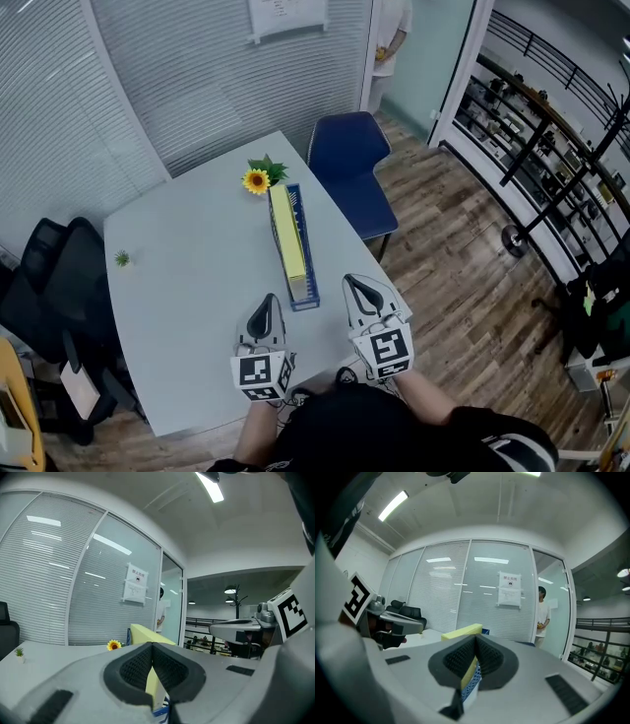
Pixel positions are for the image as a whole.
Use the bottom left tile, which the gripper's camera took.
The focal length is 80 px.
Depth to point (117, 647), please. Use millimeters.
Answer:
467
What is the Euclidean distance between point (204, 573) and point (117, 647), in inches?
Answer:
92.1
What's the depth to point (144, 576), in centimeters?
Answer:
116.3
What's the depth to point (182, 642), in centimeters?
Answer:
188.2
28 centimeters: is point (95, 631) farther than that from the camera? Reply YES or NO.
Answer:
YES
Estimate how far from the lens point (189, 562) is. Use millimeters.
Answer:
2321
